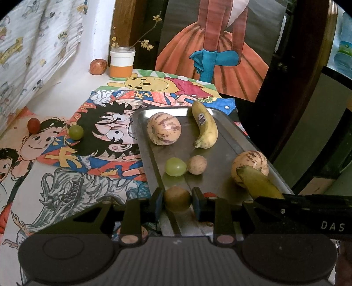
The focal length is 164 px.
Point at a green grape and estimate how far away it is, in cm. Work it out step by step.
Pixel: (175, 166)
Edge pixels: (165, 165), (186, 169)
Size in the image = sqrt((186 - 165)^2 + (169 - 165)^2) = 21 px
True size: about 2.9 cm
Depth = focal length * true size / size in the image = 164 * 2.9 / 21 = 22.6 cm
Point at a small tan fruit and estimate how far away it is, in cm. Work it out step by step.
Pixel: (197, 164)
Edge pixels: (192, 174), (201, 155)
Size in the image = sqrt((201 - 192)^2 + (174 - 155)^2) = 21 px
True size: about 2.7 cm
Depth = focal length * true size / size in the image = 164 * 2.7 / 21 = 21.1 cm
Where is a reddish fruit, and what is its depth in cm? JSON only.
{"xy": [98, 66], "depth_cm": 46.6}
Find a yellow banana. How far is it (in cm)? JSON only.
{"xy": [205, 127], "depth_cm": 27.0}
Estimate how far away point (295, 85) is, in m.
0.648
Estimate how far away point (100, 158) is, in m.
0.214
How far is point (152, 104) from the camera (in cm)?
36.1
